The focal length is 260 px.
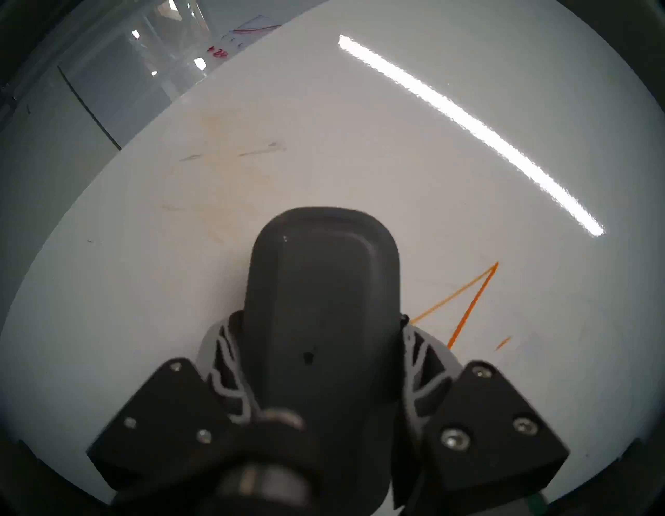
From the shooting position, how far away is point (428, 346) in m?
0.087

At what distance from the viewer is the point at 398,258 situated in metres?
0.103

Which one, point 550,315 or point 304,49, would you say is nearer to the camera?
point 550,315

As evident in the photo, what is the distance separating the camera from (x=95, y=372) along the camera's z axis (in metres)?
0.097

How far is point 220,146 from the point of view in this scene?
0.125 meters

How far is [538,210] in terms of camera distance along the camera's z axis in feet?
0.389

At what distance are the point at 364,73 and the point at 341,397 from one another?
16.4cm

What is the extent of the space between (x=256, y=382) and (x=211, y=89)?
15.5 cm

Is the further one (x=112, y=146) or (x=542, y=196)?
(x=112, y=146)

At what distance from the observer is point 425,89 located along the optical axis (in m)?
0.135

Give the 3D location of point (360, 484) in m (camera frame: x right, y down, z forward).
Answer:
(0.012, 0.084, 0.079)

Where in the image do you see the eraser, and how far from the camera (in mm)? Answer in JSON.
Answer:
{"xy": [321, 287], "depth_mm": 96}

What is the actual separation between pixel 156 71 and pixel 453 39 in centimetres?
68.5

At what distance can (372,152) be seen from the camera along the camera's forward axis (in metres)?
0.125

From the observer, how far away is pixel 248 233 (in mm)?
114

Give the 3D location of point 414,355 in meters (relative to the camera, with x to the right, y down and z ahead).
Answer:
(0.030, 0.036, 0.086)

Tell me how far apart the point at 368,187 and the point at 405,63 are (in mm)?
91

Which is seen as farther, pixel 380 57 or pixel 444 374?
pixel 380 57
